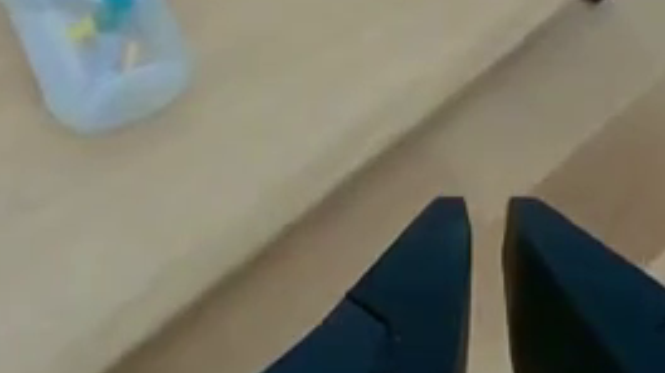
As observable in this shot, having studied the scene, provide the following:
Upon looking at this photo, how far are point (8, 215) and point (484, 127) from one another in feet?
0.515

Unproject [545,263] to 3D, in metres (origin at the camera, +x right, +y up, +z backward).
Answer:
(0.022, -0.008, -0.083)

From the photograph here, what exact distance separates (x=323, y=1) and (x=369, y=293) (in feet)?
0.560

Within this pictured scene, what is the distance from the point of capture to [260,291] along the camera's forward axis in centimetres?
25.6

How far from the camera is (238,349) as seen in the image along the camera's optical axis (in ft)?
0.821

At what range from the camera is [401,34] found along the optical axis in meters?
0.238

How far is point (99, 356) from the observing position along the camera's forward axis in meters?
0.201

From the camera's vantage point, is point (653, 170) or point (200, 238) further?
point (653, 170)

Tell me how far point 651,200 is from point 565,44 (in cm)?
6.7

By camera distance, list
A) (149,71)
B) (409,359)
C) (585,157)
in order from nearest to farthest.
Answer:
(409,359) → (149,71) → (585,157)

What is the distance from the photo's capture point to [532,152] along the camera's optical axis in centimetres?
28.7

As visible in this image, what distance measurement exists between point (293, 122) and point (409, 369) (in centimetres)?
16.5

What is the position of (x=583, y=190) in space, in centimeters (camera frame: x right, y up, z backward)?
(9.0, -0.1, -28.7)

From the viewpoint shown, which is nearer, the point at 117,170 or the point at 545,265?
the point at 545,265

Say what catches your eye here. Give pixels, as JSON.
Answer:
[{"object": "toppled clear bottle", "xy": [76, 18]}]

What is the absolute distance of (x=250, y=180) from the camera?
21.8 cm

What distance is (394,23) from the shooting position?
23.8 centimetres

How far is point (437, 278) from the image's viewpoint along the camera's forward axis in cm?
8.0
